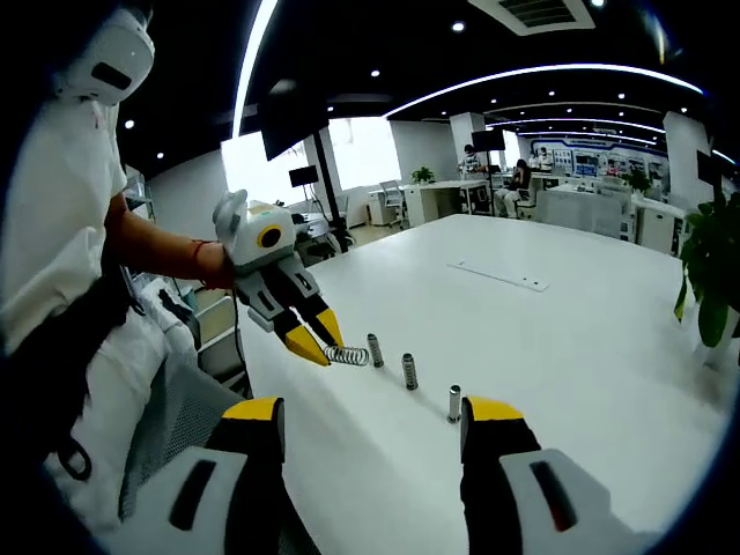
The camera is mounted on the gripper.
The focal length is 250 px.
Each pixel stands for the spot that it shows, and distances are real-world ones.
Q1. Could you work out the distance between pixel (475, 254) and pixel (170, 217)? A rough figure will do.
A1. Somewhere around 16 ft.

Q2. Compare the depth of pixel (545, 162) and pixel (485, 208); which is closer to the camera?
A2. Looks like pixel (485, 208).

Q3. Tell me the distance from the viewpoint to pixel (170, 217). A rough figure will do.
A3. I'd estimate 10 ft.

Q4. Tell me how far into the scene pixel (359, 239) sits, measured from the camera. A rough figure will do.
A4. 14 ft or so.

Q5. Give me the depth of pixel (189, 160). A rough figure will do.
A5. It's about 10 ft away.

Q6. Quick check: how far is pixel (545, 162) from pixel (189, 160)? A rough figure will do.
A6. Roughly 28 ft.

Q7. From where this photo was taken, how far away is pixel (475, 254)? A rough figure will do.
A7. The camera is 2 ft from pixel (475, 254).

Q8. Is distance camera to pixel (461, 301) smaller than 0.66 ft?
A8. No.

